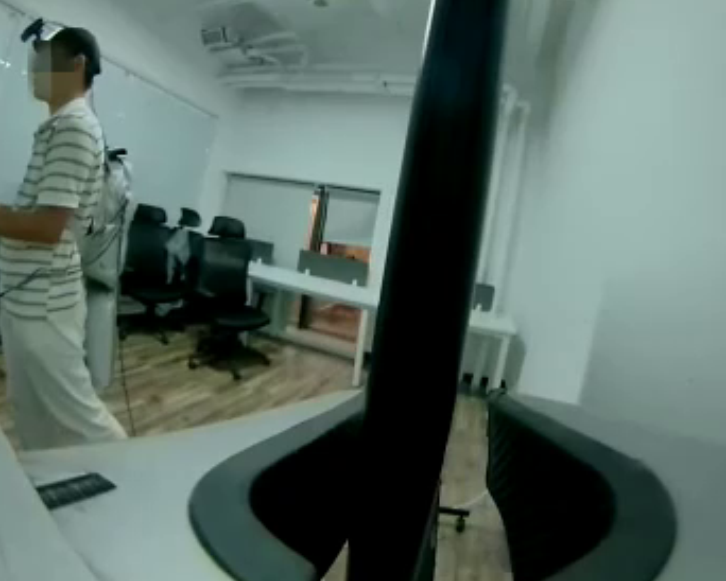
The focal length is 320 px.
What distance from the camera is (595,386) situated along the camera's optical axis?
3.204 ft

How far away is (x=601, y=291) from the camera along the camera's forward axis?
1025 mm

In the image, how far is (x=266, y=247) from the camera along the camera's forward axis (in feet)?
11.302

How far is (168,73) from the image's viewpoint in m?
2.627

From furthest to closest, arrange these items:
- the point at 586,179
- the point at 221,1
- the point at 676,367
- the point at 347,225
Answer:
1. the point at 347,225
2. the point at 221,1
3. the point at 586,179
4. the point at 676,367

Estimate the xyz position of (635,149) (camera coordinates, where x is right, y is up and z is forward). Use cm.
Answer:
(92.8, 46.3, 77.7)

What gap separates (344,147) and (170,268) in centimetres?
216.2

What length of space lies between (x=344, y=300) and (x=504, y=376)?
5.233ft

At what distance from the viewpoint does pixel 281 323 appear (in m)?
3.555

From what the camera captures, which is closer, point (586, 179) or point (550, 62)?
point (586, 179)

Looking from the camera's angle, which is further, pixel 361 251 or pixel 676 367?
pixel 361 251

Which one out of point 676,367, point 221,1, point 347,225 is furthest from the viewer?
point 347,225

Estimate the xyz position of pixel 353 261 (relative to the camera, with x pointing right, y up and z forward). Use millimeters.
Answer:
(-94, 268, 3065)

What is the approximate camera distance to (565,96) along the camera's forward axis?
5.606 ft

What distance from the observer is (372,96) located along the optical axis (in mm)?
2948

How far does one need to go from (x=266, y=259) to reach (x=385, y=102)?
2.085m

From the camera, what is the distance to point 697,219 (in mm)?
476

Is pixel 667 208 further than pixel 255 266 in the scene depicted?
No

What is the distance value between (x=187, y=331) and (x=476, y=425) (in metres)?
2.755

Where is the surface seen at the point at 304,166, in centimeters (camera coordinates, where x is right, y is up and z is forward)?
(-65.3, 129.2, 326.6)

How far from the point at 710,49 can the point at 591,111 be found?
3.334 feet

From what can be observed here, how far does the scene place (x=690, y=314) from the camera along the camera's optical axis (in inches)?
19.52

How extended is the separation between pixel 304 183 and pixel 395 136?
1.101 meters
